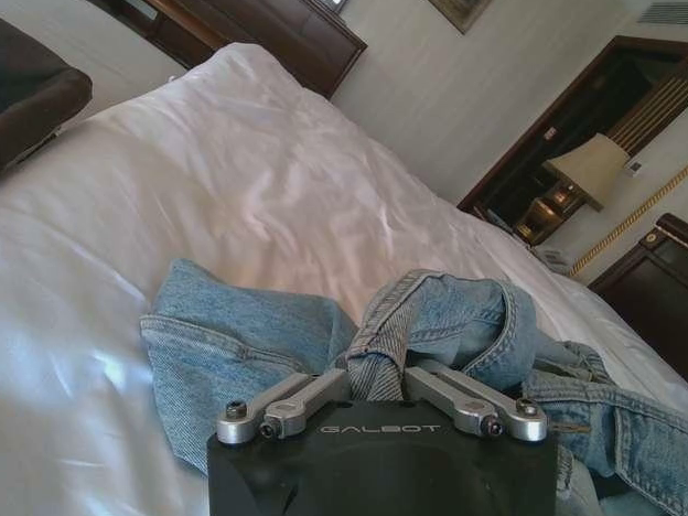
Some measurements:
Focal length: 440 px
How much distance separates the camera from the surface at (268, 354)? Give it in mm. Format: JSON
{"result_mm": 285}
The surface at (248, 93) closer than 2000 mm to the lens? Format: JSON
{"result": true}
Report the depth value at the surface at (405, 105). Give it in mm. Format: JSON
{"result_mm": 3441}
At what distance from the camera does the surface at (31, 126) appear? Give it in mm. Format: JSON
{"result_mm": 320}
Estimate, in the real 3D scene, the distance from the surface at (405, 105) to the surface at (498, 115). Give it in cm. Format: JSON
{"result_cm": 78.7}
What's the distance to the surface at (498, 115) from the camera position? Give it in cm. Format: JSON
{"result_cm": 354.2}
